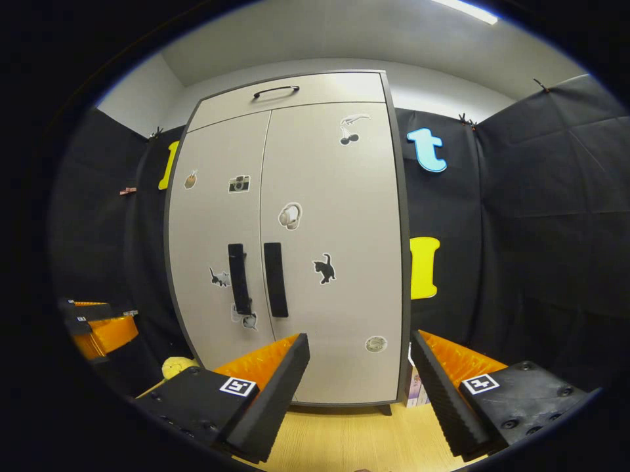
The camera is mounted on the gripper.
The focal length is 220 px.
I need to know: is the spot at x=441, y=143 nearer the camera than the spot at x=193, y=282 is? Answer in JSON.
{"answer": false}

how far away is the spot at x=397, y=153 from the camera in this shot
I need it in mm. A rough figure will do. Answer in JSON.
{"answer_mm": 343}

I'd like to know the distance between the spot at x=201, y=156 and the spot at x=383, y=386. I need it in mm. A rough figure will do. Answer in JSON.
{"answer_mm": 733}

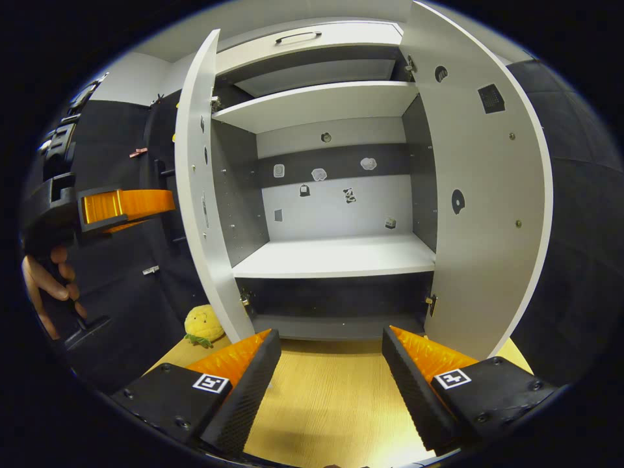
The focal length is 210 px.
I need to know: is the spot at x=374, y=198 nearer the camera than the spot at x=440, y=256 is? Answer in JSON.
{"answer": false}

how far away is the spot at x=447, y=223 from the camera in this shot
I need it in mm. A rough figure will do. Answer in JSON.
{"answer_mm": 298}

I'd like to know the distance between the spot at x=375, y=162 and the spot at x=216, y=268. I need it in mm. A rough figure will do. Answer in JSON.
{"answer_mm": 538}

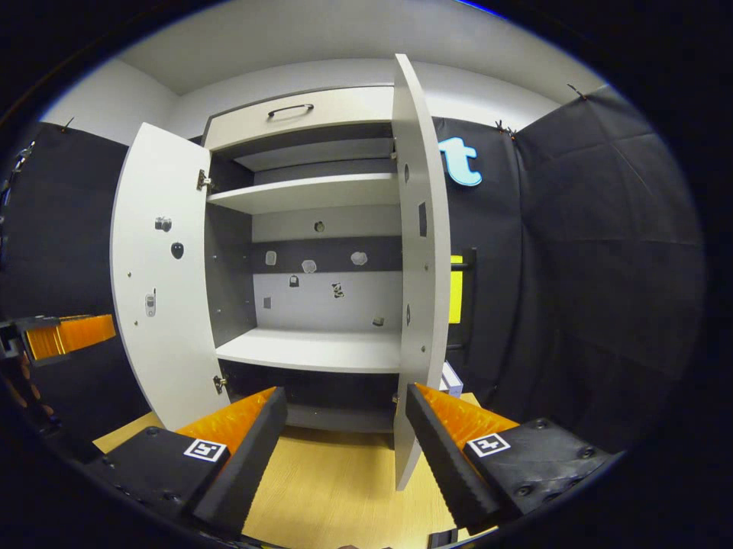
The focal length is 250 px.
I need to know: is the spot at x=435, y=189 nearer the camera than the spot at x=543, y=200 is? Answer in JSON.
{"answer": true}

how far away is the spot at x=311, y=126 from the camera in this shot
I need it in mm. A rough figure will do. Answer in JSON.
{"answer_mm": 477}

I'd like to know the distance between the spot at x=311, y=126 and the spot at x=435, y=189. I need it in mm. A rough figure will do. Answer in JSON.
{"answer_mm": 465}

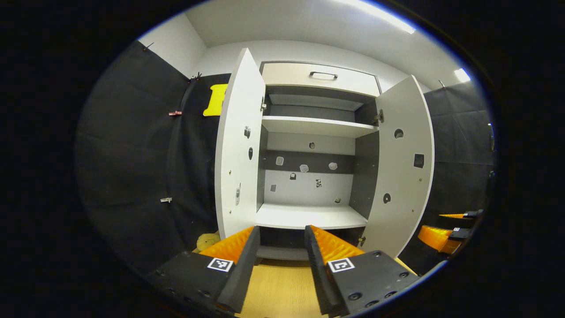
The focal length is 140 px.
I need to know: is the spot at x=362, y=151 nearer the camera than the spot at x=304, y=140 is? Answer in JSON.
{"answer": true}

how far away is the spot at x=386, y=194 from the camera in this shot
I need it in mm. A rough figure will do. Answer in JSON.
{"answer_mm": 349}

I'd like to know the distance between the spot at x=196, y=129 and the spot at x=386, y=194. I need it in mm. A rough figure will do. Answer in JSON.
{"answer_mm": 1046}

